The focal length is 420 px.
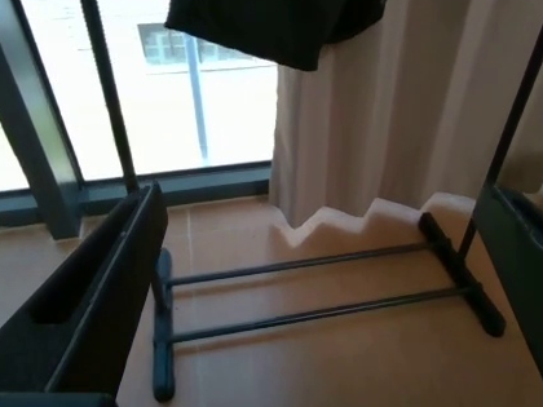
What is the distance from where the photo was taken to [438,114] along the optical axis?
1047 millimetres

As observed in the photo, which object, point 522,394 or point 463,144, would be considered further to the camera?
point 463,144

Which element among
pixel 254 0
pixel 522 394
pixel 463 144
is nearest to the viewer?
pixel 254 0

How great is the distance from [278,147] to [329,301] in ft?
1.32

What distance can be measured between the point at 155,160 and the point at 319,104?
576 mm

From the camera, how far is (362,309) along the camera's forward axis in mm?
984

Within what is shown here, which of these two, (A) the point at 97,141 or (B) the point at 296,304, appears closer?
(B) the point at 296,304

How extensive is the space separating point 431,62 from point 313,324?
2.227 ft

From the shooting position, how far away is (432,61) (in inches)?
39.02

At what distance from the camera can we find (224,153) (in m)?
1.36

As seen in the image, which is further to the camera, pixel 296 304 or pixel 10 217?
pixel 10 217

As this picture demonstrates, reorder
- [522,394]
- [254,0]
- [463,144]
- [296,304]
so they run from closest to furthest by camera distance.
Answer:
[254,0] → [522,394] → [296,304] → [463,144]

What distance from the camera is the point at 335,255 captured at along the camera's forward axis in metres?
1.14

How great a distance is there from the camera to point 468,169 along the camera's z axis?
122.4cm

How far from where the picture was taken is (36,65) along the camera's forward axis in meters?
1.05

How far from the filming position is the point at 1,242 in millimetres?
1208

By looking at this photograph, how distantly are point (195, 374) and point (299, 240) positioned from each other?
1.534 feet

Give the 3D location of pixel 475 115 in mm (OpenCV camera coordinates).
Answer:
(558, -241, 1131)

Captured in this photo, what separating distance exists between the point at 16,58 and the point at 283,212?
71.8 centimetres

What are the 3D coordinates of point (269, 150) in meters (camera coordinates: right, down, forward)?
(-0.003, -0.172, 1.383)

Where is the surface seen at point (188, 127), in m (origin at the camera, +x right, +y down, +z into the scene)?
(-0.246, -0.227, 1.284)

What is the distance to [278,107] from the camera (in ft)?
3.32

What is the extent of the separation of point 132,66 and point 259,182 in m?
0.48
